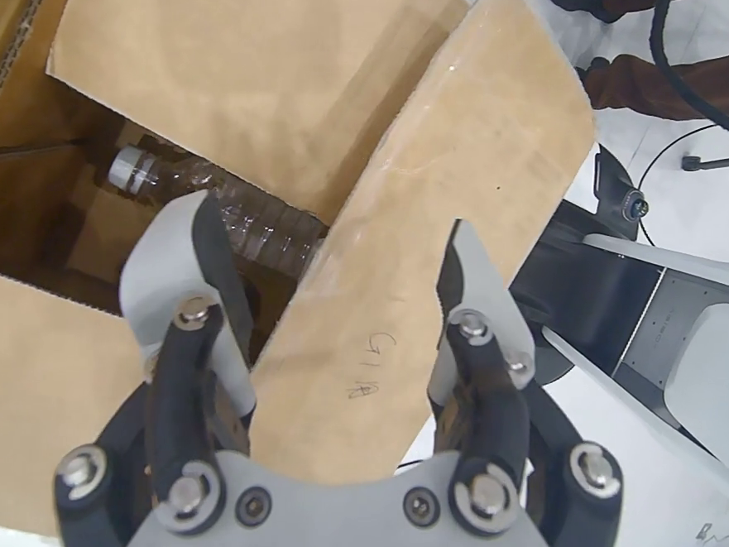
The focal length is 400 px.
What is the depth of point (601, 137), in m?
1.190
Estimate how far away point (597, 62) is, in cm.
107.0
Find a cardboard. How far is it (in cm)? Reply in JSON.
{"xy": [245, 10], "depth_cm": 15.2}
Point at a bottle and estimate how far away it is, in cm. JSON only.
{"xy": [275, 234], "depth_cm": 29.7}
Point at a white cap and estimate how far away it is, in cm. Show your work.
Location: (131, 165)
Endpoints: (120, 189), (140, 149)
Apparent span = √((140 − 120)² + (189 − 149)²) = 45 px
True span ≈ 2.9 cm
Depth = focal length × true span ÷ apparent span = 400 × 2.9 ÷ 45 = 25.8 cm
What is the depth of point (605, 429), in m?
1.587
